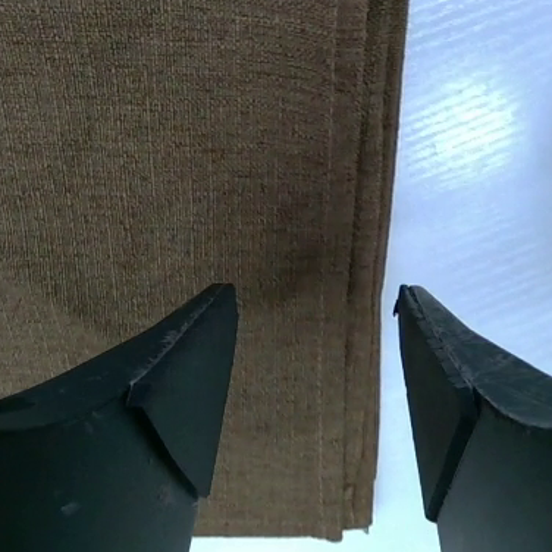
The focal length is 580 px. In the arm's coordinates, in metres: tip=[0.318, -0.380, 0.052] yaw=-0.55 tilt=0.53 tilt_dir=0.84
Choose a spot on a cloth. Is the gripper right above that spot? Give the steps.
Cloth: at (134, 74)
Going straight down, the gripper lands at: (310, 252)
Error right in the picture ≈ -0.045 m
Error up in the picture ≈ 0.054 m
Picture right, in the arm's axes = (cos(yaw), sin(yaw)) = (cos(-0.55), sin(-0.55)) = (0.853, -0.523)
Picture up, in the arm's axes = (-sin(yaw), cos(yaw)) = (0.523, 0.853)
Move = error right × picture right + error up × picture up = -0.045 × (0.853, -0.523) + 0.054 × (0.523, 0.853) = (-0.010, 0.070) m
Goal = tip + move = (0.318, -0.380) + (-0.010, 0.070) = (0.308, -0.310) m
Distance to move = √((-0.010)² + 0.070²) = 0.071 m
Lined up (within 0.02 m)? 0.071 ≥ 0.02, so no
